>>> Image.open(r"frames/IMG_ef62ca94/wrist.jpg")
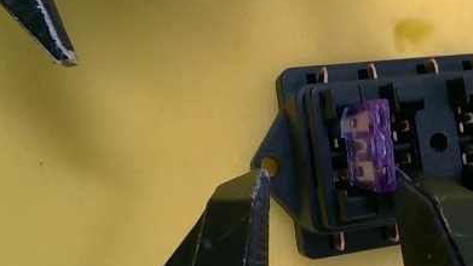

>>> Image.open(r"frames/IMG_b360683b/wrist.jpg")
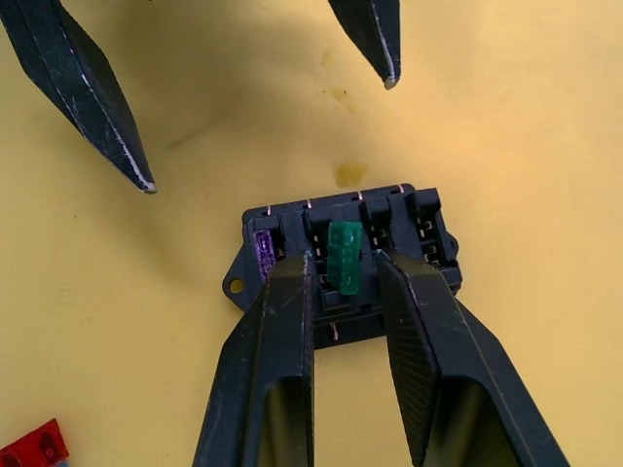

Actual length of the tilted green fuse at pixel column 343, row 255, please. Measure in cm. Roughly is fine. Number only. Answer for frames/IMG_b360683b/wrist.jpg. 2
